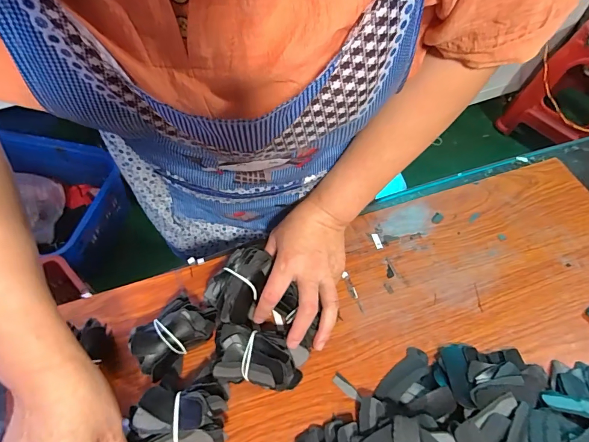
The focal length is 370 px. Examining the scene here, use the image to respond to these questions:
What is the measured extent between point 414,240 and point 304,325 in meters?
0.212

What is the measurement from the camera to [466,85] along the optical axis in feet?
1.086

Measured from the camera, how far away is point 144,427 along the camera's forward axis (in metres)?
0.360

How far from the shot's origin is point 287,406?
1.352ft

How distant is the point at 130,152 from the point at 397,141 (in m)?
0.321

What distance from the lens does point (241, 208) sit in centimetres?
47.8

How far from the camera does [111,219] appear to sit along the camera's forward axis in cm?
131.2

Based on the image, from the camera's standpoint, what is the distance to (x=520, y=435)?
1.217 ft

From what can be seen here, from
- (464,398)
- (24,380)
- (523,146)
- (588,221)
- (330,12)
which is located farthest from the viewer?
(523,146)

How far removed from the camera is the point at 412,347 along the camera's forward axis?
0.441 metres

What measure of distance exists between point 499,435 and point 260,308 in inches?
10.83

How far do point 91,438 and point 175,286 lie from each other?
210 mm

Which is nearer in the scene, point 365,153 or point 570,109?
point 365,153

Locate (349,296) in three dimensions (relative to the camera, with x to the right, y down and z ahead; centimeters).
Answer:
(7.0, 9.7, 47.6)

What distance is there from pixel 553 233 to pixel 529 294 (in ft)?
0.363

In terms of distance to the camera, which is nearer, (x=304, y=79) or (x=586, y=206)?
(x=304, y=79)

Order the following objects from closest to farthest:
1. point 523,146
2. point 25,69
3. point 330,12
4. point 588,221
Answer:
point 330,12, point 25,69, point 588,221, point 523,146

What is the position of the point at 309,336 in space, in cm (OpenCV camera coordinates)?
(1.7, 13.0, 41.6)

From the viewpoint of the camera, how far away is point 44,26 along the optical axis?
7.37 inches

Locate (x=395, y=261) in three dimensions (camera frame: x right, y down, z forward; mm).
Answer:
(137, 54, 500)

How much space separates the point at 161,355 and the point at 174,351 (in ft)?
0.043

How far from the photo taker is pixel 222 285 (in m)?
0.425

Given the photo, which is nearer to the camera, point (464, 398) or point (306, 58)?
point (306, 58)
